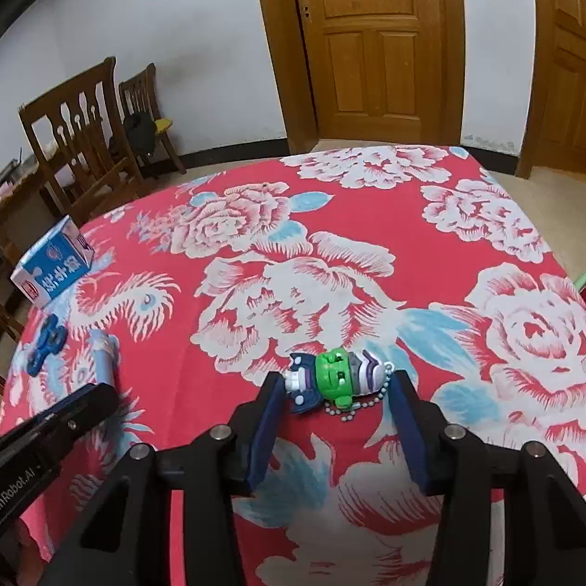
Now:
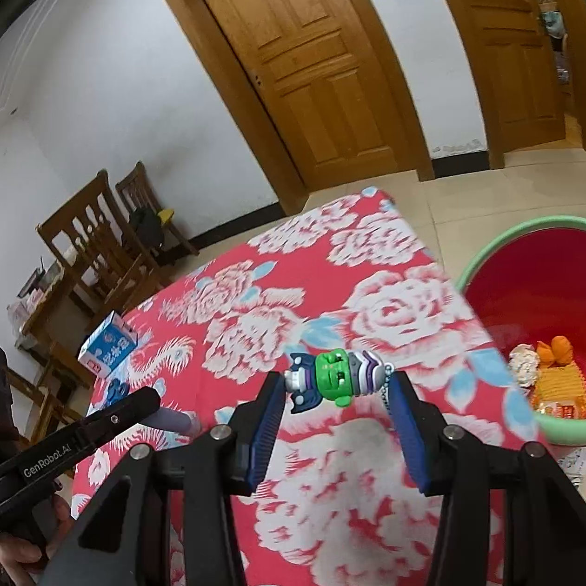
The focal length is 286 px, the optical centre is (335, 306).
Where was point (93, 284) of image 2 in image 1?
[67, 185]
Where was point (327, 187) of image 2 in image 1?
[340, 138]
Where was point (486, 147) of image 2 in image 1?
[518, 154]
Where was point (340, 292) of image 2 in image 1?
[454, 276]
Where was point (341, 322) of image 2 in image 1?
[466, 328]
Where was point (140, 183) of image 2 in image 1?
[146, 86]
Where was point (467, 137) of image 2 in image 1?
[503, 138]
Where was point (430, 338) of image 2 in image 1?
[584, 387]
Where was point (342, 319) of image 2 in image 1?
[468, 324]
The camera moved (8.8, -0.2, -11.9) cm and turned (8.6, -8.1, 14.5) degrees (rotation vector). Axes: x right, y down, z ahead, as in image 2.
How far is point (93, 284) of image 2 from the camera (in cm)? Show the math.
Match in image 1: (67, 185)
Lens distortion: too large to triangulate
Estimated depth ≈ 191.2 cm
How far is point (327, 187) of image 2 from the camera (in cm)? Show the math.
Match in image 1: (340, 138)
Lens distortion: too large to triangulate
Estimated depth ≈ 191.5 cm
